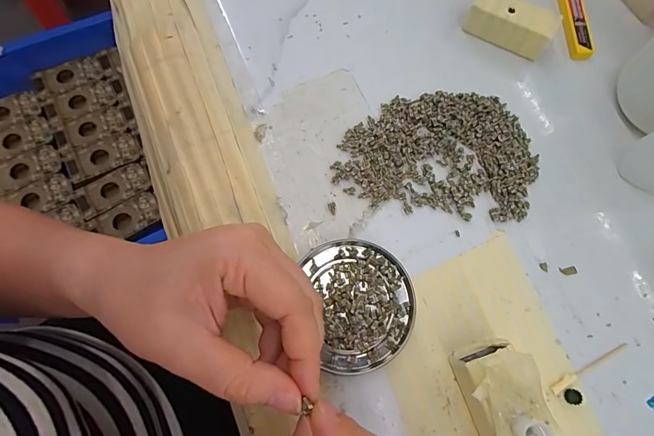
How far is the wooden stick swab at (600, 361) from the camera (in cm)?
23.6
